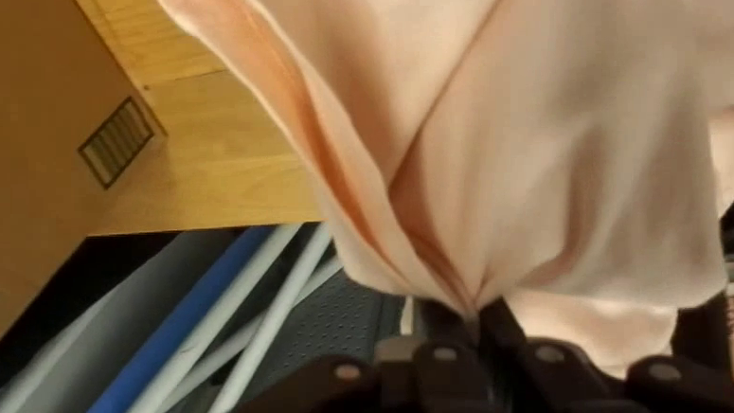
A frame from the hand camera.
Which one is more in the foreground, pixel (189, 204) or pixel (97, 368)?
pixel (189, 204)
Please report the distance between the lens and pixel (163, 47). No need to be exact.
52 cm
How far into the scene is pixel (629, 4), counting from the camera? No need to be exact.
16 cm
Check whether the distance from the camera to pixel (206, 342) exceeds 50 cm. Write 1 for yes and 0 for no.
1
Camera-wise, pixel (340, 12) or pixel (215, 72), which is closer?
pixel (340, 12)
